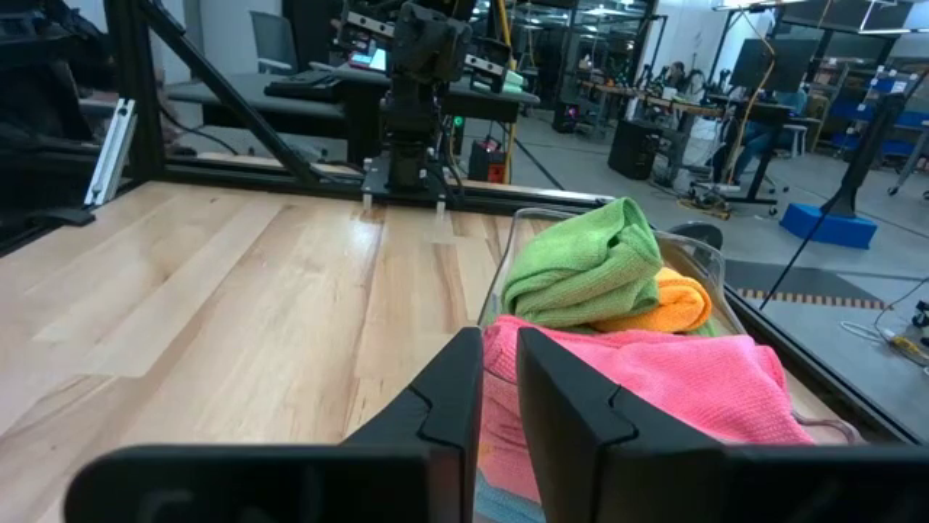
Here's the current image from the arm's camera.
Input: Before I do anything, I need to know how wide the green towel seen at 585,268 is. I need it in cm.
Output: roughly 9.9 cm
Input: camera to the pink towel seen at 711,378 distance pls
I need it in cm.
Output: roughly 22.1 cm
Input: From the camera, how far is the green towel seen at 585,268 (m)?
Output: roughly 0.293 m
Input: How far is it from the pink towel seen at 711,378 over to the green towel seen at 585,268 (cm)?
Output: roughly 9.8 cm
